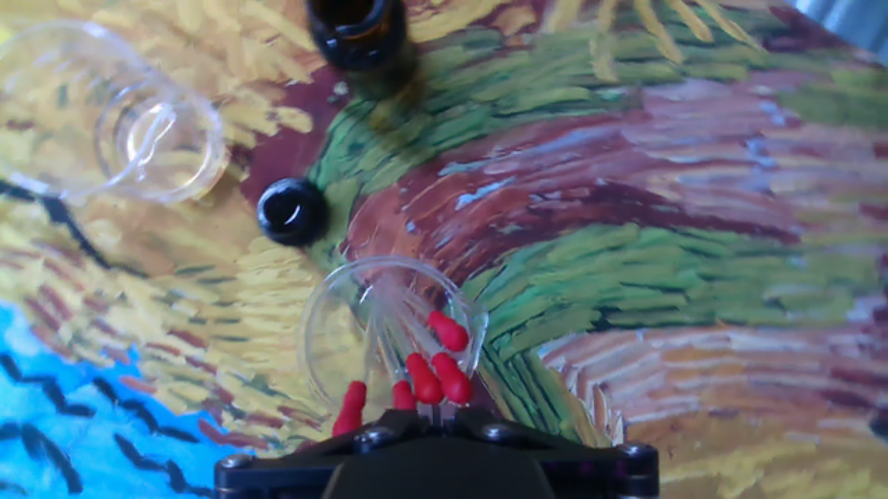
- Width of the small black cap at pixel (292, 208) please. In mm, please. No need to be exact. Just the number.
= 43
